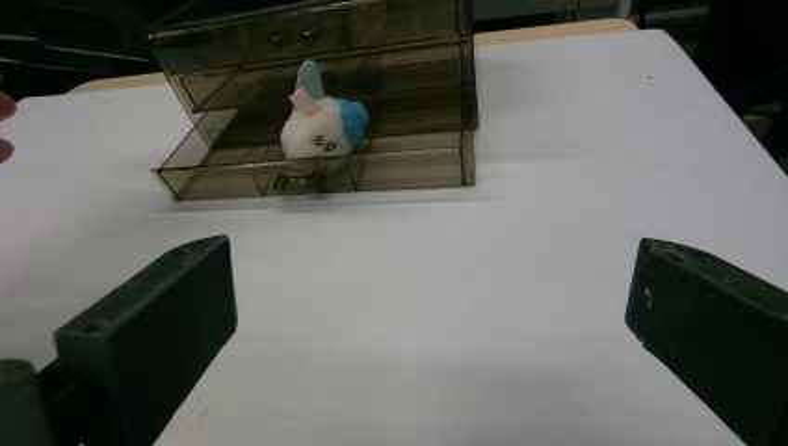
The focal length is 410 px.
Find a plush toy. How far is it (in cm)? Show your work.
Location: (326, 121)
Opposite edges: (293, 108), (366, 126)
Apparent size = sqrt((366 - 293)**2 + (126 - 108)**2) = 75 px
Real size ~ 4.8 cm
Distance from the camera = focal length * real size / apparent size = 410 * 4.8 / 75 = 26.2 cm
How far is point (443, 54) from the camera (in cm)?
27.1
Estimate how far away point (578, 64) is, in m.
0.369
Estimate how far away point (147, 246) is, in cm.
27.6
